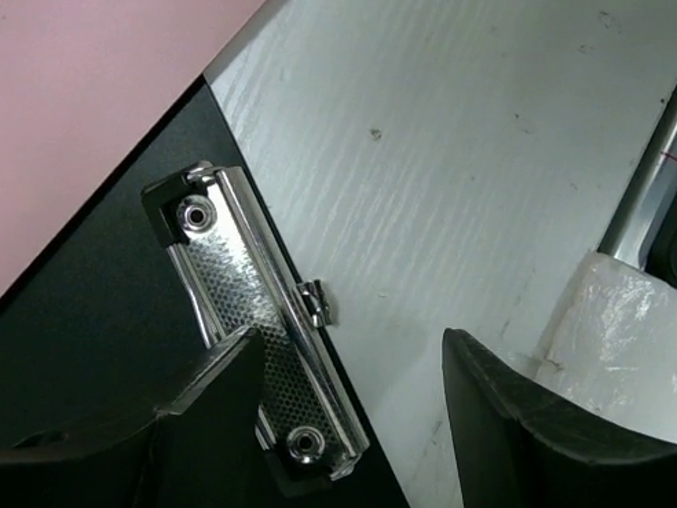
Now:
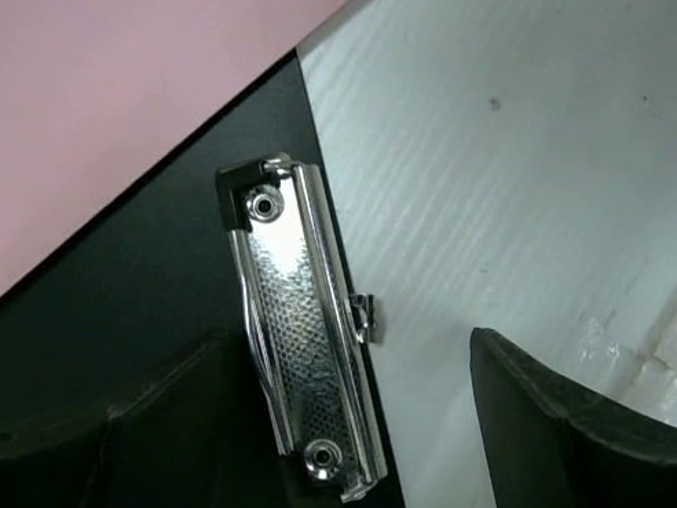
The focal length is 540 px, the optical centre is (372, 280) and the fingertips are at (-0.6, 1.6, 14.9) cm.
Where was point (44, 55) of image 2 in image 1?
out of view
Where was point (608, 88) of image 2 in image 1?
[482, 109]
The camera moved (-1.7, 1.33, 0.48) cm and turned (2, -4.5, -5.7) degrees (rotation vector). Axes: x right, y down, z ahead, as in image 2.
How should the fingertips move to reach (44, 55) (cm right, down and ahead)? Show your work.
Match in image 1: out of view, so can't triangulate
Estimated depth ≈ 15.1 cm
Right of the camera ≈ -9.3 cm
Down from the camera ≈ -6.4 cm
From the fingertips = (right, down, depth) − fingertips = (-9.3, -6.4, 15.1) − (-0.6, 1.6, 14.9) = (-8.7, -8.0, 0.2) cm
Would closing now pinch that exact spot? no
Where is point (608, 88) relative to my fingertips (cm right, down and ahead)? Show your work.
Match in image 1: (482, 109)
Lens distortion: small
With the camera's turn undone = (482, 109) rotated by (-2, 4.5, 5.7) degrees = (541, 140)
Disparity in x = 541 − 608 = -67 px
Pixels from centre = 541 − 372 = 169 px
Depth = (focal length × move right − pixels from centre × move ahead) ÷ disparity = (540 × (-1.7) − 169 × 0.48) ÷ (-67) = (-918 − 81.12) ÷ (-67) = -999.12 ÷ (-67) = 14.9 cm
Right of the camera = (x − centre x) × depth ÷ focal length = (608 − 372) × 14.9 ÷ 540 = 6.5 cm
Down from the camera = (y − centre y) × depth ÷ focal length = (88 − 280) × 14.9 ÷ 540 = -5.3 cm
From the fingertips = (right, down, depth) − fingertips = (6.5, -5.3, 14.9) − (-0.6, 1.6, 14.9) = (7.1, -6.9, 0.0) cm
Would closing now pinch that exact spot? no
